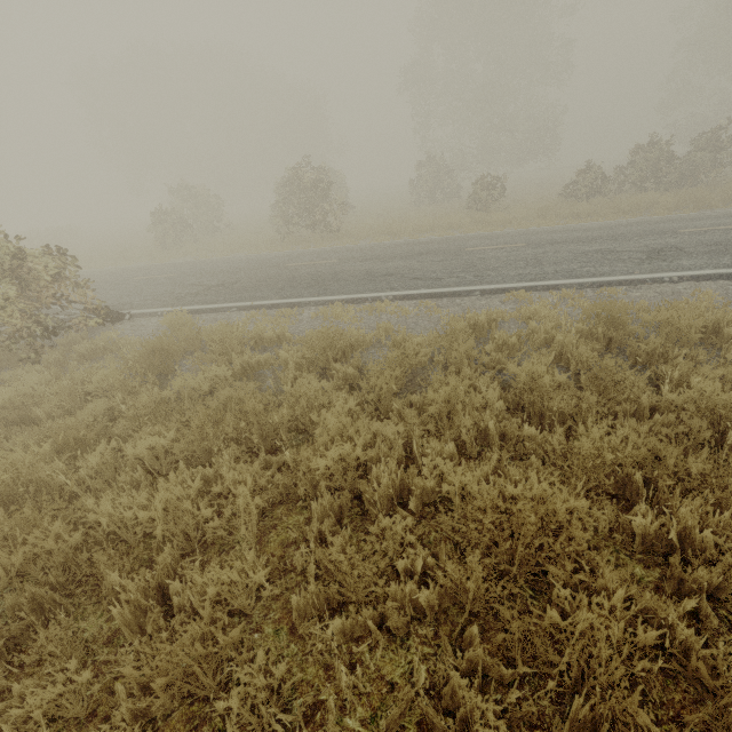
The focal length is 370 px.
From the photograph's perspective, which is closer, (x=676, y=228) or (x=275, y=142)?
(x=676, y=228)

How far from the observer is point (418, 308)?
7734 millimetres

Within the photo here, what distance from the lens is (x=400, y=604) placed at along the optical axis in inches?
104

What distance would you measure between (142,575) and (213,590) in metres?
0.76

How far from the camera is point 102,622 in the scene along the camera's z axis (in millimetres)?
2877

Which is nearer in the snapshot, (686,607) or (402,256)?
(686,607)

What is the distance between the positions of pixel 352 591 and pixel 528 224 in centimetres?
1642

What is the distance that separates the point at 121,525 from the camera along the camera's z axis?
10.9 feet

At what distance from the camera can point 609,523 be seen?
315cm

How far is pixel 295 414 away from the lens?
14.7ft

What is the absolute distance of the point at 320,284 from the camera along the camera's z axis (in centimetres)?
980

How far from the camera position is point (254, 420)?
4.34 meters

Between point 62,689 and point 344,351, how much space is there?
457 centimetres

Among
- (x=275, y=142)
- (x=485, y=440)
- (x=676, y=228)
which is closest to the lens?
(x=485, y=440)

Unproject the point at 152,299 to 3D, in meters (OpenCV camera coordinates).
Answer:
(-6.10, -1.91, 10.46)

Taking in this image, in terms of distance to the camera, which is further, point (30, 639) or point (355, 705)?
point (30, 639)

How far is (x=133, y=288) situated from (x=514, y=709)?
13.5 meters

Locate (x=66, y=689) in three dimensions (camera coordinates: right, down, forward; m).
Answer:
(-1.80, 1.95, 2.21)

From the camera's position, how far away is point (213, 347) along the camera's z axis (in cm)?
644

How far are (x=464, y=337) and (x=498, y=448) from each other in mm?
1938

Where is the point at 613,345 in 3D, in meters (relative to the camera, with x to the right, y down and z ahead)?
(3.58, -0.29, 5.29)

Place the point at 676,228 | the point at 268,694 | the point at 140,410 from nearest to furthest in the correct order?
1. the point at 268,694
2. the point at 140,410
3. the point at 676,228
